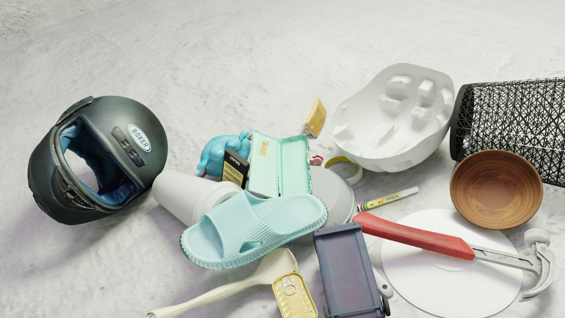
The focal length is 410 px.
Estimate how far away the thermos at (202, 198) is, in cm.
84.8
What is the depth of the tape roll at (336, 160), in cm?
91.4
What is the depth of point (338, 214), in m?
0.762
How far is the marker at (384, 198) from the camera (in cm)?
83.1
